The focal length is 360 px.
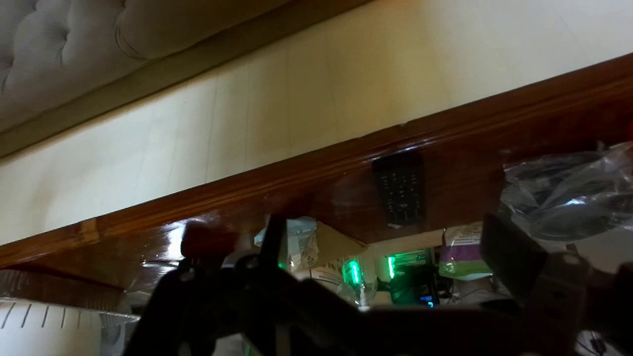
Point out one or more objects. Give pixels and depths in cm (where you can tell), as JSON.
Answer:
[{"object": "wooden shelf", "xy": [321, 198], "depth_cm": 48.7}, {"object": "black remote", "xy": [400, 191], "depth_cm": 45.1}, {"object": "crinkly packet", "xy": [303, 237], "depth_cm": 49.8}, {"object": "clear plastic bag", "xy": [568, 198]}]

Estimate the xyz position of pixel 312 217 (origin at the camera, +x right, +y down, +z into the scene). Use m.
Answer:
(-0.010, 0.054, 0.536)

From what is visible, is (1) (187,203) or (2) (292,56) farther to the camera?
(2) (292,56)

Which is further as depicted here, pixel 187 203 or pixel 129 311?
pixel 129 311

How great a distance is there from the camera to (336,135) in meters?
0.547

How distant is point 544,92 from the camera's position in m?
0.361

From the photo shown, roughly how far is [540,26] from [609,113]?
19.3cm

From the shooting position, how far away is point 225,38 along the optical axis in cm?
72.1

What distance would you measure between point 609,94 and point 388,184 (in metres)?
0.233

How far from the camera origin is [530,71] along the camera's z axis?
47.1cm

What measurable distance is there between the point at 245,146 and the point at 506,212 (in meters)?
0.407

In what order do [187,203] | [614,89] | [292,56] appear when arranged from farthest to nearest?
[292,56] > [187,203] > [614,89]

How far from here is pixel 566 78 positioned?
1.172ft

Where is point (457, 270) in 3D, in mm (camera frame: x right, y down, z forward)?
(263, 171, 692)

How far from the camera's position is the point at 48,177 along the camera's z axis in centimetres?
82.2

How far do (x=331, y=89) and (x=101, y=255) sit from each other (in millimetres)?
473

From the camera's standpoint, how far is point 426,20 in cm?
58.9

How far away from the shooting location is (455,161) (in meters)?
0.430
